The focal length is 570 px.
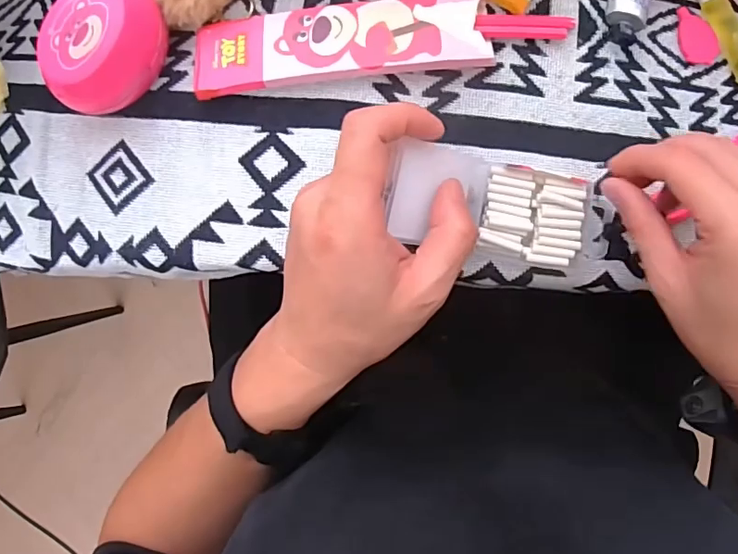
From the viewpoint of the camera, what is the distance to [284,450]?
340 millimetres

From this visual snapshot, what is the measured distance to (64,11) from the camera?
0.272 meters

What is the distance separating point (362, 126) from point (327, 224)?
0.045 m

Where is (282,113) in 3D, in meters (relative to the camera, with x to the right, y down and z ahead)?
(-0.053, -0.096, 0.328)

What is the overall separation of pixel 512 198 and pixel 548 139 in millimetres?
46

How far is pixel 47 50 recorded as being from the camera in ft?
0.899

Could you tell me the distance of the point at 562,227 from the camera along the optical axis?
0.310 meters

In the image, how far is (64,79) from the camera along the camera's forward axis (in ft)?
0.913

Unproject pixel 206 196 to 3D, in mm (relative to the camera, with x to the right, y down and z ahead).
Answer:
(-99, -48, 333)

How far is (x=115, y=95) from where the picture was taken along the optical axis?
30.1 cm

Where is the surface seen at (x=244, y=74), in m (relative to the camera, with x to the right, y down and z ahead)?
(-0.075, -0.115, 0.309)

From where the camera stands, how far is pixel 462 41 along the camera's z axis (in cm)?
30.2

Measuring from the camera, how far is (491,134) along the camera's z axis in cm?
32.3

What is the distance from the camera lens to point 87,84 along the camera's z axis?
0.284 m
